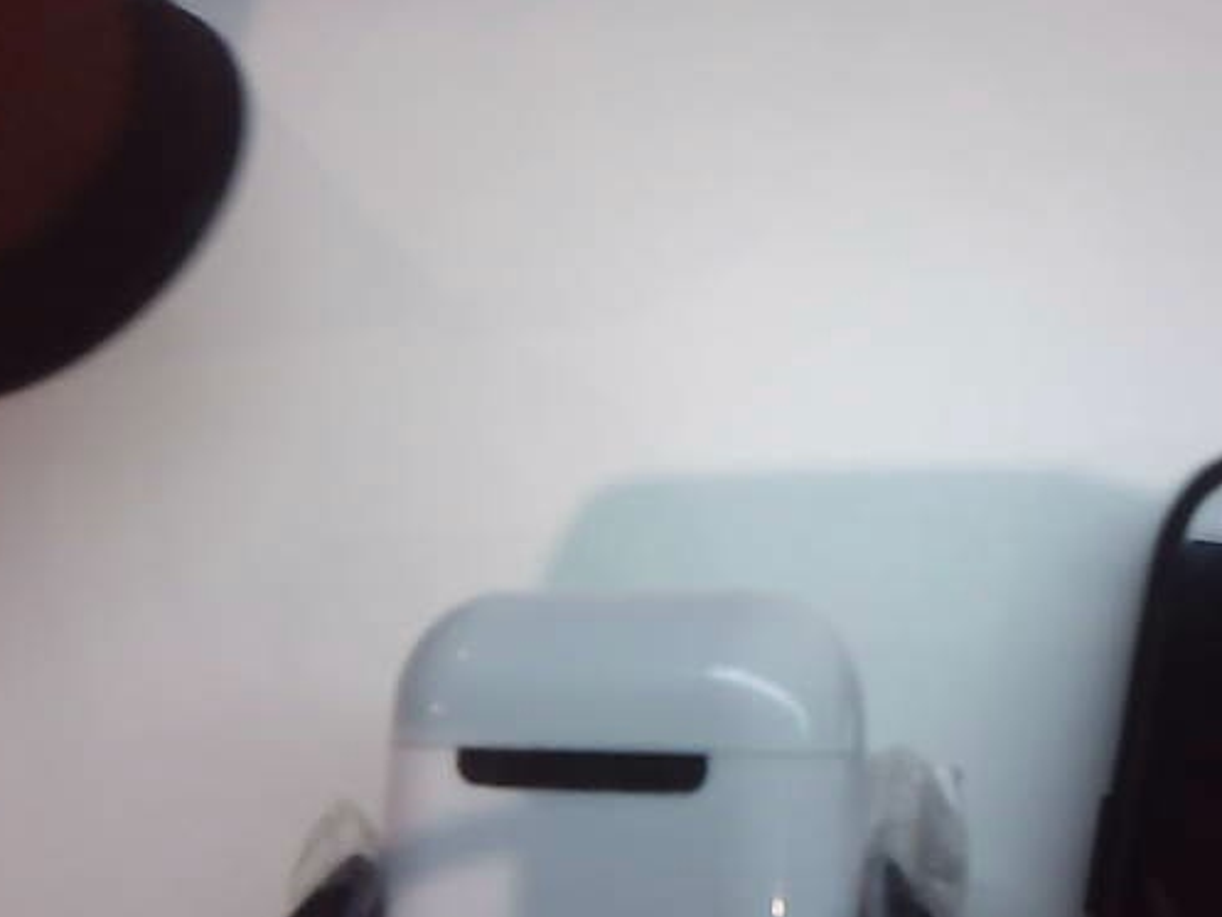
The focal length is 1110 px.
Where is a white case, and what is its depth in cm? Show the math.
Location: (628, 817)
Edge pixels: (387, 813), (866, 813)
Size in the image = 866 − 387 = 479 px
Real size ≈ 3.9 cm
Distance = focal length × real size / size in the image = 1110 × 3.9 / 479 = 9.0 cm
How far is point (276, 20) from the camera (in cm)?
21.3
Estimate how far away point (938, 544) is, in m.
0.143
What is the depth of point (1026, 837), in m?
0.126
